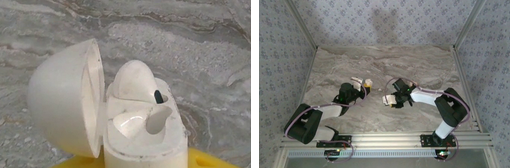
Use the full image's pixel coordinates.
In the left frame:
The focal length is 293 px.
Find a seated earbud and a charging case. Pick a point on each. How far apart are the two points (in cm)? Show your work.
Seated earbud: pixel (138, 81), depth: about 7.4 cm
Charging case: pixel (144, 158), depth: about 5.9 cm
Difference in the image plane: about 1.4 cm
Depth difference = 7.4 - 5.9 = 1.5 cm
Distance = sqrt(difference in the image plane^2 + depth difference^2) = sqrt(1.4^2 + 1.5^2) = 2.1 cm
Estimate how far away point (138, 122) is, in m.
0.068
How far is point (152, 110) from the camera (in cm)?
7.0
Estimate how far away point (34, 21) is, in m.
0.265
